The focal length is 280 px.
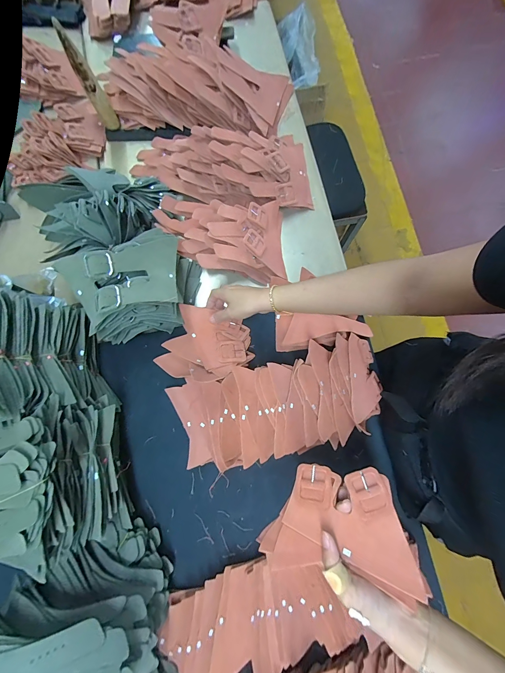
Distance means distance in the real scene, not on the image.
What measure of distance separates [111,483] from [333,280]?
464 mm

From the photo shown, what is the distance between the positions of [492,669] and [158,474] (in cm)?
48.6

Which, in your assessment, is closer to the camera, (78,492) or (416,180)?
(78,492)

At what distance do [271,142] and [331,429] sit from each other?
2.067 feet

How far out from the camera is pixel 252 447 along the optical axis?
48.5 centimetres

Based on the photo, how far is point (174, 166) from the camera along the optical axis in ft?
2.09

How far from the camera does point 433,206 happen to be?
1.52 metres

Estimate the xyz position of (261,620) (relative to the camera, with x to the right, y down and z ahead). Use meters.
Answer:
(0.014, 0.463, 0.464)

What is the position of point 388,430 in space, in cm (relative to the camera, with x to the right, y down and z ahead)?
(21.8, 15.0, 45.4)

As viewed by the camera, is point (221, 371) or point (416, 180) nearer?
point (221, 371)

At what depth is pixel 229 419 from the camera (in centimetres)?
49.8

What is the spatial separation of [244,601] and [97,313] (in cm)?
52.7

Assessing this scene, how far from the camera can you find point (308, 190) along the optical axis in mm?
670

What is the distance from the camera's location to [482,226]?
1.44 metres

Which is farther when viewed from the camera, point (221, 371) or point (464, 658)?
point (221, 371)

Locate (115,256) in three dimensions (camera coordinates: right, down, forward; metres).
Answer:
(-0.230, -0.134, 0.479)

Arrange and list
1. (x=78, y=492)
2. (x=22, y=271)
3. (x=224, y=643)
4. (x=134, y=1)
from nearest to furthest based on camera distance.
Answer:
1. (x=78, y=492)
2. (x=224, y=643)
3. (x=22, y=271)
4. (x=134, y=1)

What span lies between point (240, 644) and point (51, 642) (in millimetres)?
284

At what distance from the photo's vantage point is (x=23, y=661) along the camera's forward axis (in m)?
0.30

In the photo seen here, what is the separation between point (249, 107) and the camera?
662mm

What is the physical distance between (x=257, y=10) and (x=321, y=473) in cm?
114.7

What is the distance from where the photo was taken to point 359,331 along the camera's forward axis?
55.6cm

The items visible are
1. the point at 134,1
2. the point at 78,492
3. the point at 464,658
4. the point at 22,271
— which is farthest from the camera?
the point at 134,1
